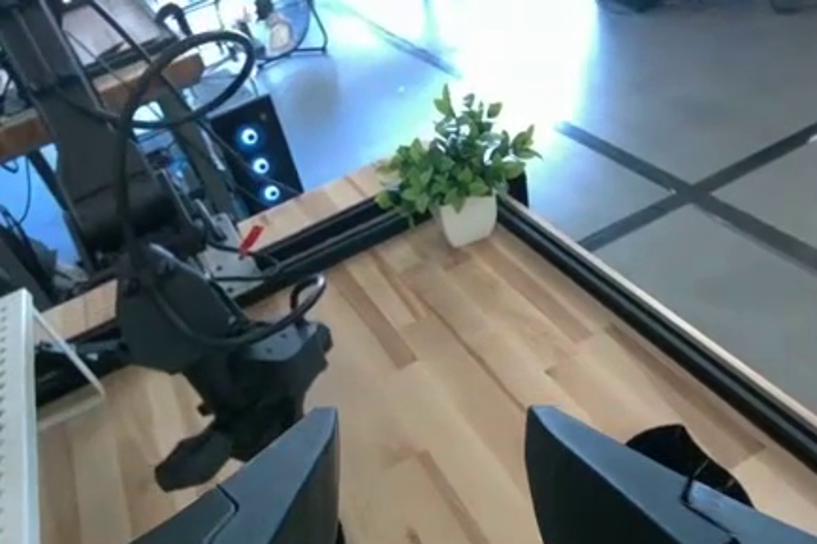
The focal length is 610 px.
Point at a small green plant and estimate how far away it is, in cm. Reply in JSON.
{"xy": [452, 170], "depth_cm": 63.2}
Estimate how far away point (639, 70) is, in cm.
274.1
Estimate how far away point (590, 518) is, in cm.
8.2
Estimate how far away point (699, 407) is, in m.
0.504
